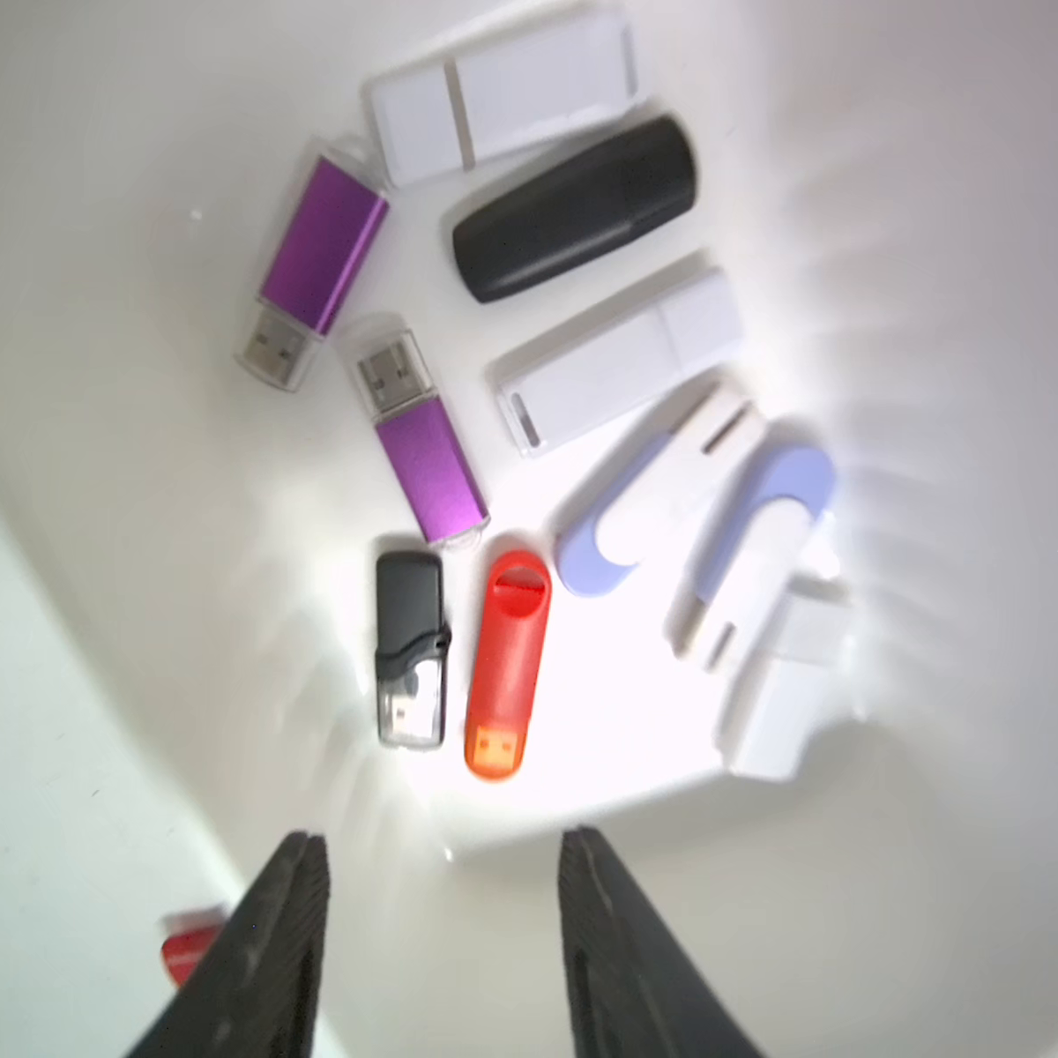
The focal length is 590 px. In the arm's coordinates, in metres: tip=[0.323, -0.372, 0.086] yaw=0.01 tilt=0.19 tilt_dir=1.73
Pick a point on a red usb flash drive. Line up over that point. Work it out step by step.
Red usb flash drive: pixel (517, 585)
Spot straight below the gripper: (456, 636)
Error right in the image ≈ 0.016 m
Error up in the image ≈ 0.016 m
Image right, in the arm's axes = (cos(yaw), sin(yaw)) = (cos(0.01), sin(0.01)) = (1.000, 0.010)
Image up, in the arm's axes = (-sin(yaw), cos(yaw)) = (-0.010, 1.000)
Move = error right × image right + error up × image up = 0.016 × (1.000, 0.010) + 0.016 × (-0.010, 1.000) = (0.016, 0.016) m
Target = tip + move = (0.323, -0.372) + (0.016, 0.016) = (0.339, -0.356) m
Length of the move = √(0.016² + 0.016²) = 0.023 m
Lined up already (within 0.02 m)? 0.023 ≥ 0.02, so no
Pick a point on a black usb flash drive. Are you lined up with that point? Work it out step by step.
Black usb flash drive: pixel (623, 185)
Spot straight below the gripper: (456, 636)
Error right in the image ≈ 0.035 m
Error up in the image ≈ 0.104 m
Image right, in the arm's axes = (cos(yaw), sin(yaw)) = (cos(0.01), sin(0.01)) = (1.000, 0.010)
Image up, in the arm's axes = (-sin(yaw), cos(yaw)) = (-0.010, 1.000)
Move = error right × image right + error up × image up = 0.035 × (1.000, 0.010) + 0.104 × (-0.010, 1.000) = (0.034, 0.104) m
Target = tip + move = (0.323, -0.372) + (0.034, 0.104) = (0.357, -0.268) m
Length of the move = √(0.034² + 0.104²) = 0.109 m
Lined up (within 0.02 m)? 0.109 ≥ 0.02, so no
